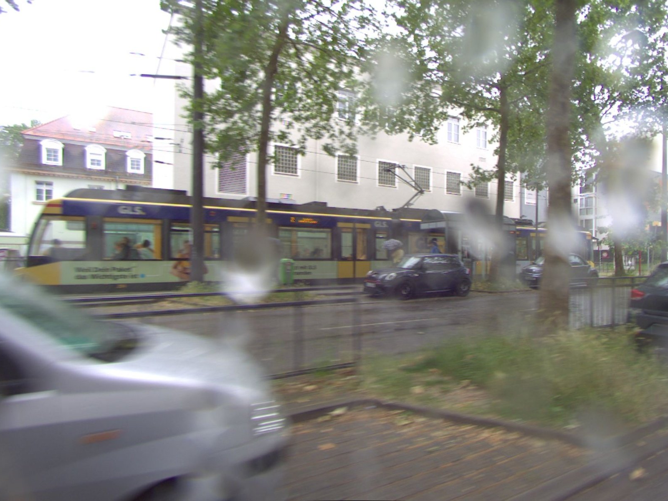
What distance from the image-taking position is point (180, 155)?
20983 mm

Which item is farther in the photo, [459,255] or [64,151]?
[64,151]

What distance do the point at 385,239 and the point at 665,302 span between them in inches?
412

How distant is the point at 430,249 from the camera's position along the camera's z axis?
16.6m

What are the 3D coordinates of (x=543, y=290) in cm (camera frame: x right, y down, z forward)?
(250, 46, 474)

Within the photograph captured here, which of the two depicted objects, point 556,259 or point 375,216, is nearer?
point 556,259

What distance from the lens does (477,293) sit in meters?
13.6

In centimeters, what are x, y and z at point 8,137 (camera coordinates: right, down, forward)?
(-5455, -1819, 7290)

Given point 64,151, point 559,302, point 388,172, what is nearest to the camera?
point 559,302

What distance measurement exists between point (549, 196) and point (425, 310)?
5538 millimetres

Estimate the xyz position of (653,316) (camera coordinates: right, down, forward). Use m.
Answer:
(4.30, 0.85, 5.26)

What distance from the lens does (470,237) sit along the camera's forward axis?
780 inches

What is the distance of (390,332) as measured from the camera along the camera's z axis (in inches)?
595

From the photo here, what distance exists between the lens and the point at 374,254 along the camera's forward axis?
17.0m

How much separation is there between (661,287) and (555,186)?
223 centimetres

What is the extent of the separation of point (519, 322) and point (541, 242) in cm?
142

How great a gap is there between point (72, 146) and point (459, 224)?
43.5 meters

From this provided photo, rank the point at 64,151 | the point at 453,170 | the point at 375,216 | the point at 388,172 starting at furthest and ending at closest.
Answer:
1. the point at 64,151
2. the point at 453,170
3. the point at 388,172
4. the point at 375,216

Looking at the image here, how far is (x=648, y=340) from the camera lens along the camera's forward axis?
5229mm

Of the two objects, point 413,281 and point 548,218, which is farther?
point 413,281

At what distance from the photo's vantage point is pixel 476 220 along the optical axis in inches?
669

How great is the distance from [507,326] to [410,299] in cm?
716

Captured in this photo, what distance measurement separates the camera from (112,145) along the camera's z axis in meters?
46.2
